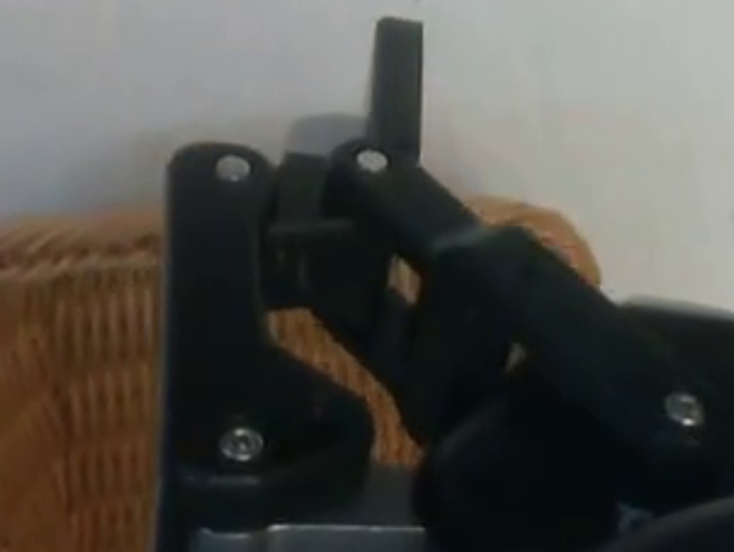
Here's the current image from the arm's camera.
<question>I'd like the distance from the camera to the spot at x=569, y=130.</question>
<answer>0.467 metres, roughly.</answer>
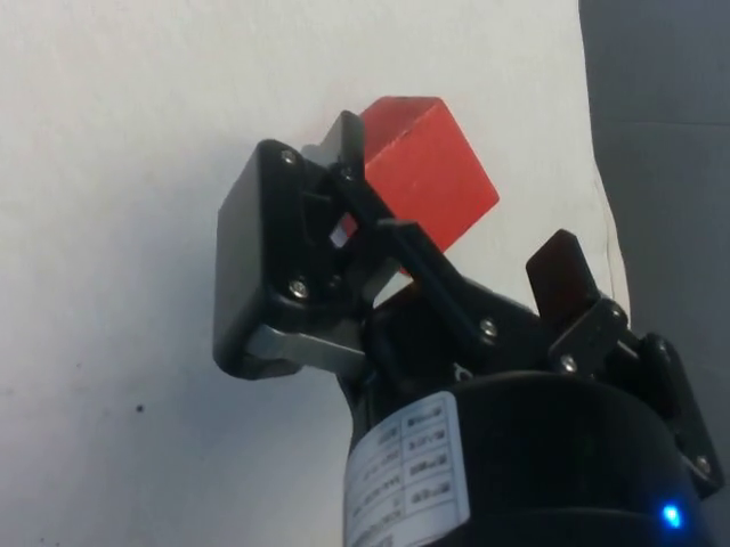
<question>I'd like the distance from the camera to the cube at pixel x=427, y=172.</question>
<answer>0.259 metres, roughly.</answer>
